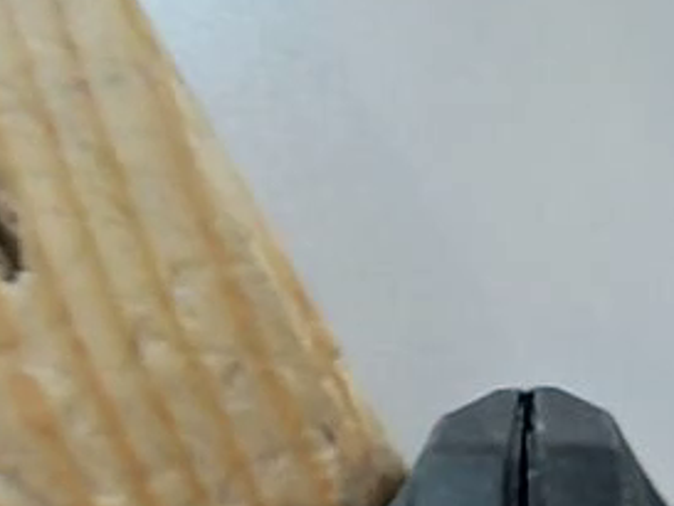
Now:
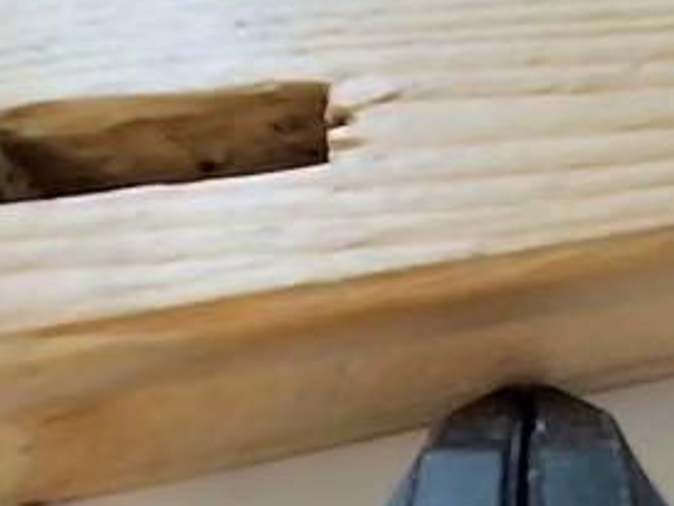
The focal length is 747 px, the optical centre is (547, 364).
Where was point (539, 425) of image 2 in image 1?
on the gripper
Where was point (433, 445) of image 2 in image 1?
on the gripper
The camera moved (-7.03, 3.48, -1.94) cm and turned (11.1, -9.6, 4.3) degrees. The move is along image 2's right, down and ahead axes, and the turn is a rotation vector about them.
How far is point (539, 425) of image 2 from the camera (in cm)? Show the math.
Match in image 1: it moves with the camera, so can't triangulate
Estimated depth ≈ 8.2 cm
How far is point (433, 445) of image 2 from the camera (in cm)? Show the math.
Match in image 1: it moves with the camera, so can't triangulate
Estimated depth ≈ 8.3 cm
